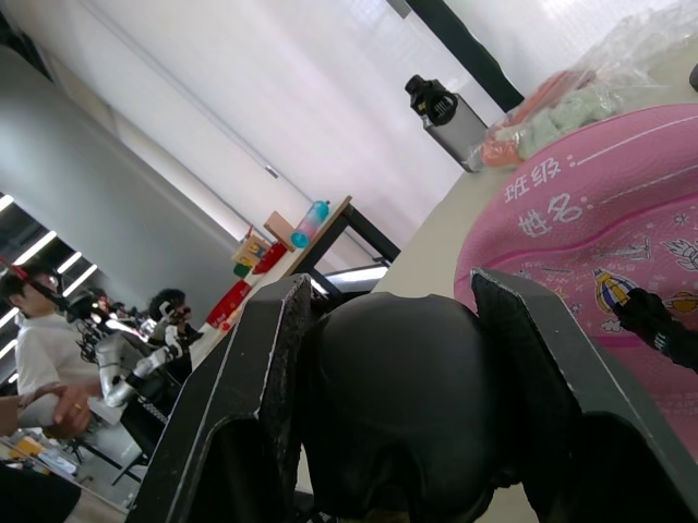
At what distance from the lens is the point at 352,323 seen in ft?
0.257

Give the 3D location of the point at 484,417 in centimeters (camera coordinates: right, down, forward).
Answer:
(2.1, 2.5, 6.6)

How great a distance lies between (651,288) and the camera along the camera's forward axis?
183 mm

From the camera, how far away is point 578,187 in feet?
0.611

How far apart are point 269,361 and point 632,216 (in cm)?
18.1

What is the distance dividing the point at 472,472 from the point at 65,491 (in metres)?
0.800

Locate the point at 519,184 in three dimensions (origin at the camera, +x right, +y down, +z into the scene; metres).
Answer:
(0.083, -0.036, 0.208)

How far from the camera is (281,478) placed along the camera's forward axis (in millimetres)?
63

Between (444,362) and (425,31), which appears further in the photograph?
(425,31)

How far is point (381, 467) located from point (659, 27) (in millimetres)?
596

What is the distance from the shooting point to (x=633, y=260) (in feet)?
0.610

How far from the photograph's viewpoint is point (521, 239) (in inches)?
8.21

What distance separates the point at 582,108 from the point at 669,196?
38.7 cm

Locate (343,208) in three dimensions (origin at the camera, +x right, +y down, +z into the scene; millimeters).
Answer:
(-20, -181, 1535)

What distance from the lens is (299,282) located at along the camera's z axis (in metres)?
0.092

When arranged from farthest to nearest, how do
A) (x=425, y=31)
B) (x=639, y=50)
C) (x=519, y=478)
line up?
(x=425, y=31)
(x=639, y=50)
(x=519, y=478)

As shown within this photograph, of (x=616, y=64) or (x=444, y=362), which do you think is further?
(x=616, y=64)

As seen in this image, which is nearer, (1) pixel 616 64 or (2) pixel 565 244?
(2) pixel 565 244

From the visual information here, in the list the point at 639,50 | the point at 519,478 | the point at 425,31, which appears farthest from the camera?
the point at 425,31

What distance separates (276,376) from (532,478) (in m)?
0.044

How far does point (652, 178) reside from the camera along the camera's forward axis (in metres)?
0.170

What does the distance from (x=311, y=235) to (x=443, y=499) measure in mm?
1462

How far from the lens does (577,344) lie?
0.064m
